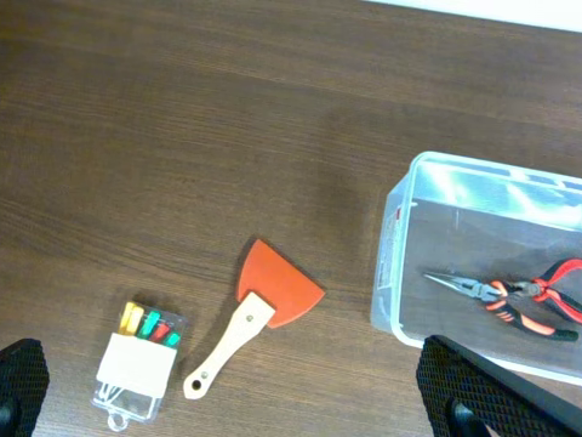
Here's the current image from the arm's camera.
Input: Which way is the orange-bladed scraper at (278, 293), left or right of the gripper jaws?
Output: Right!
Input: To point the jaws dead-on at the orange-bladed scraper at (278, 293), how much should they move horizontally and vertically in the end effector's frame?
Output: The gripper should go 48 millimeters to the right and 195 millimeters down.
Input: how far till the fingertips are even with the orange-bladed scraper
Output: 288 millimeters or so.
